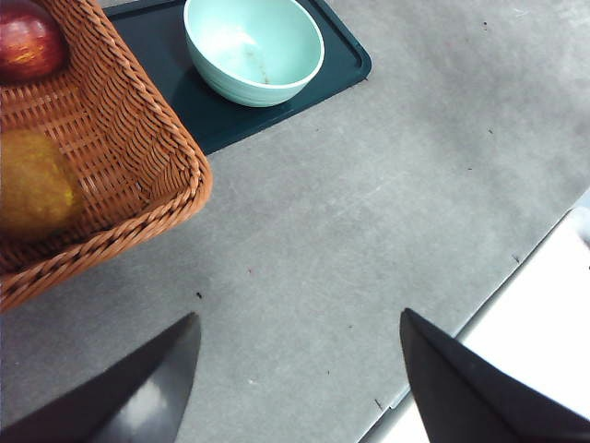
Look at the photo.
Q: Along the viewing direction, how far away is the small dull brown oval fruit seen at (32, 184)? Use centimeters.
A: 24.3
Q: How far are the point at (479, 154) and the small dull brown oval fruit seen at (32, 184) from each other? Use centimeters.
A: 43.1
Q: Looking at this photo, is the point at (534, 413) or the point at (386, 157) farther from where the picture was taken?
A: point at (386, 157)
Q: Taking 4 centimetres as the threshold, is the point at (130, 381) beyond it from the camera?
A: Yes
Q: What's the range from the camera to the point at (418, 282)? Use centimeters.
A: 37.9
